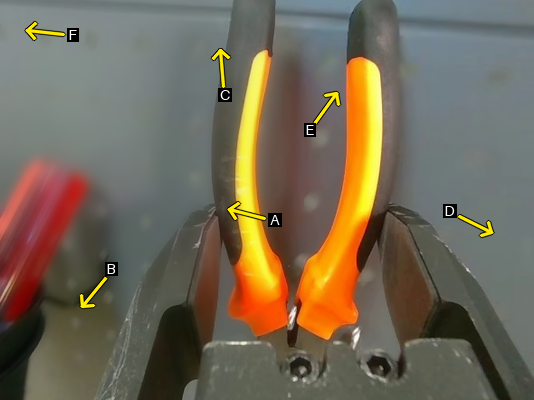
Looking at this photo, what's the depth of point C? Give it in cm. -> 13.6 cm.
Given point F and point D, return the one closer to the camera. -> Point D.
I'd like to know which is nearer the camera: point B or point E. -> Point E.
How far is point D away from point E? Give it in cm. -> 7.3 cm.
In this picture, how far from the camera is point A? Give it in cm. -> 11.8 cm.
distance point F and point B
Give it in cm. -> 14.2 cm.
